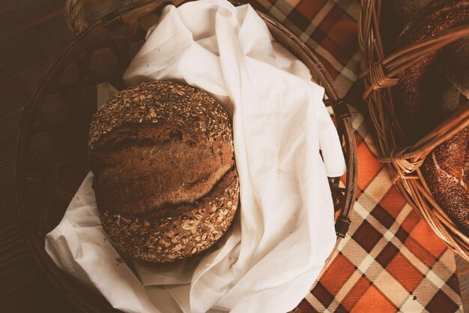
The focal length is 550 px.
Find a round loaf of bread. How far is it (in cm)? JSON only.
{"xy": [163, 170], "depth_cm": 62.5}
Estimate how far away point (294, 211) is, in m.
0.660
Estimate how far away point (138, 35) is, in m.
0.744
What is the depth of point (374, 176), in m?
0.805
